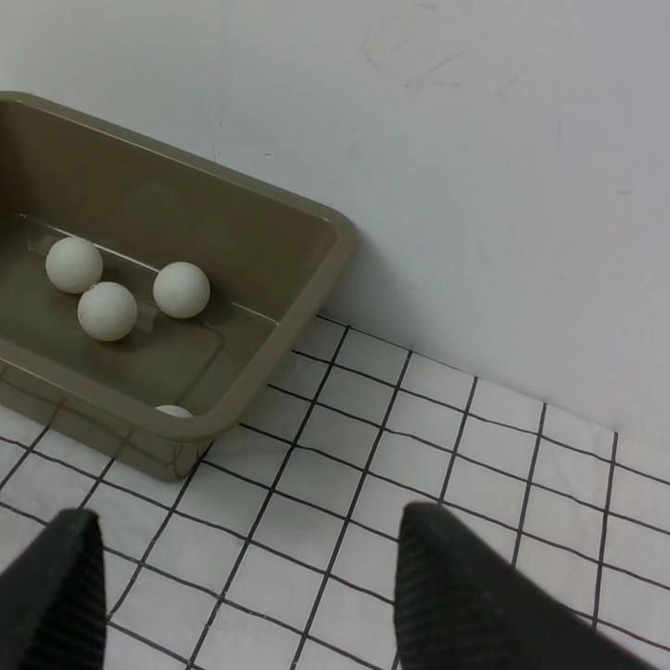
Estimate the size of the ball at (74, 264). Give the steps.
Actual size ≈ 3.9 cm
Edge pixels: (74, 237), (74, 293)
Size in pixels = 293 − 237 = 56 px
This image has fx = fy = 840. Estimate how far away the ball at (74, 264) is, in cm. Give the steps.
Distance = focal length × actual size / size in pixels = 840 × 3.9 / 56 = 58.5 cm
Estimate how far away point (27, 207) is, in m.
0.660
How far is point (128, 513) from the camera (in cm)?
48.2
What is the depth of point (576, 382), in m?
0.558
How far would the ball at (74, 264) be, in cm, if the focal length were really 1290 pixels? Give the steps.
Distance = focal length × actual size / size in pixels = 1290 × 3.9 / 56 = 89.8 cm
